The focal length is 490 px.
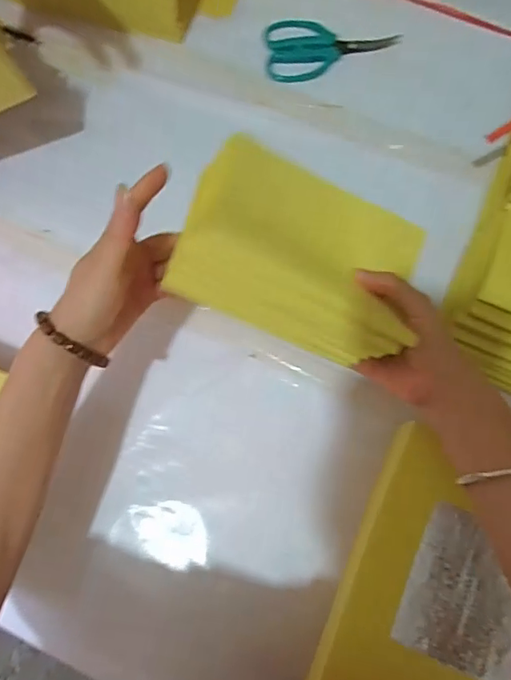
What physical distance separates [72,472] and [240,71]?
48.0cm

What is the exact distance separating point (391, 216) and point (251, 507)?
0.285 metres

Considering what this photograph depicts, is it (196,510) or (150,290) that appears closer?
(150,290)

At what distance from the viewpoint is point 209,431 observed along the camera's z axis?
18.52 inches

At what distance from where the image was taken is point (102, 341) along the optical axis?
0.339 metres

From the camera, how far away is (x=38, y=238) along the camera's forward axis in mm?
515

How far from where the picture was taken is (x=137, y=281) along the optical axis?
0.370 m

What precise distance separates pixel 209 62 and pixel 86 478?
0.482m

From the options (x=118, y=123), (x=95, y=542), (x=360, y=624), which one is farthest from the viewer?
(x=118, y=123)

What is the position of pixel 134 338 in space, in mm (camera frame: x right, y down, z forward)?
(-116, -1, 471)

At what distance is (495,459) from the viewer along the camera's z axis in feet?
1.019

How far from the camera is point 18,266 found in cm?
50.8

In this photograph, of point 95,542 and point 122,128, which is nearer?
point 95,542

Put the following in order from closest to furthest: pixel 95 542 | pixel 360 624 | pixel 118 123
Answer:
pixel 360 624, pixel 95 542, pixel 118 123

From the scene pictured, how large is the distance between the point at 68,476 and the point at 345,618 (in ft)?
0.859

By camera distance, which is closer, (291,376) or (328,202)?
(328,202)

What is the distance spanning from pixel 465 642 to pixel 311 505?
154 millimetres

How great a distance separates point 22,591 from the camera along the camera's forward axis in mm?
398

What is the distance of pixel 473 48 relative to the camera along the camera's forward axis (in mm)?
569

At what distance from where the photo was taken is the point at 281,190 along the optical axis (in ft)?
1.153

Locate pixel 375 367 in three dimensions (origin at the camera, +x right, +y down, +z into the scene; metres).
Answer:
(0.094, 0.022, 0.382)

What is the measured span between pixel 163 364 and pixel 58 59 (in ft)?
1.311

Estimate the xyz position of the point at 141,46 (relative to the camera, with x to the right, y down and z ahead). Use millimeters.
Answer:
(-134, -344, 572)
